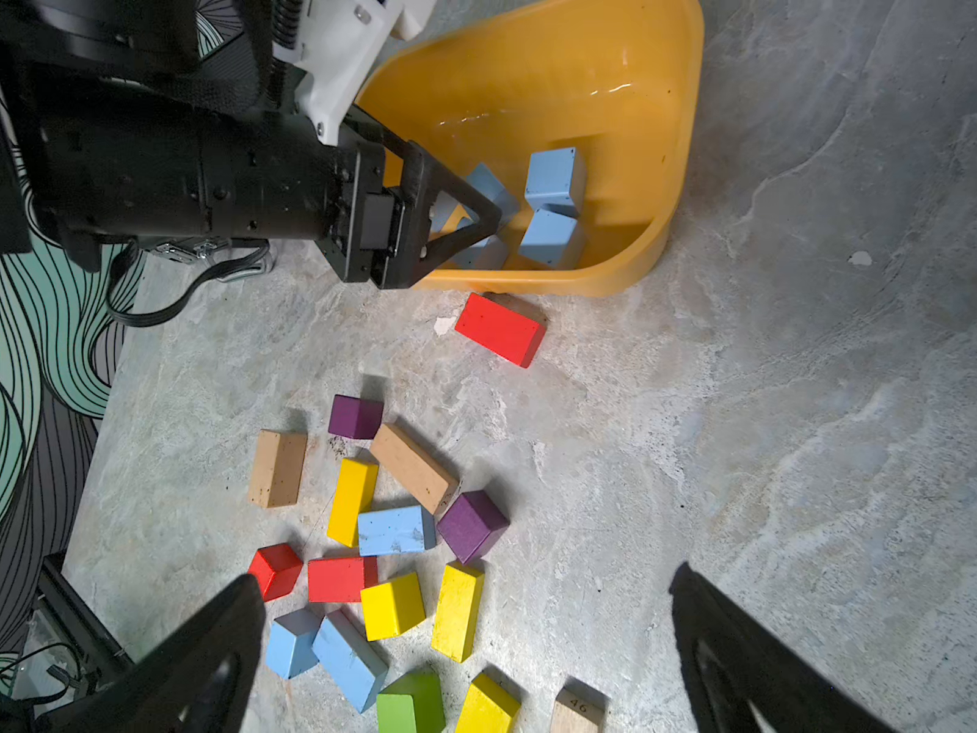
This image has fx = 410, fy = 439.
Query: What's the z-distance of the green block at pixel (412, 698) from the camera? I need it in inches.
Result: Roughly 10.1 in.
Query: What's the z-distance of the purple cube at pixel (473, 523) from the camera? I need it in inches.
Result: Roughly 10.0 in.
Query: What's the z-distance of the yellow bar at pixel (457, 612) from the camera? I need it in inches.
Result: Roughly 10.5 in.
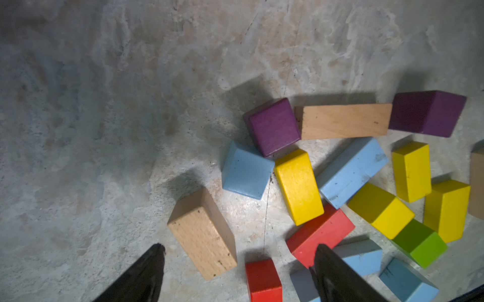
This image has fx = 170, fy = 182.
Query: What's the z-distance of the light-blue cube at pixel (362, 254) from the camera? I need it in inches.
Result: Roughly 6.8 in.
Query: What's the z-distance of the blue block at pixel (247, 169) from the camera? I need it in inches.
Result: Roughly 4.7 in.
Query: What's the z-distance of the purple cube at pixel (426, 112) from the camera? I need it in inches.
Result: Roughly 5.0 in.
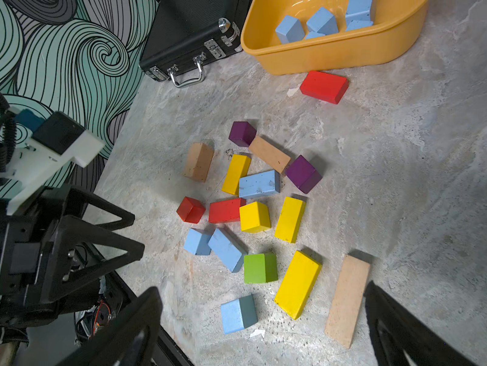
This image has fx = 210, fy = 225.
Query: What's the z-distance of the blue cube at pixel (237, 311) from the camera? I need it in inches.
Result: Roughly 9.5 in.
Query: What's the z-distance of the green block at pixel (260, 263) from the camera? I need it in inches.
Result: Roughly 9.5 in.
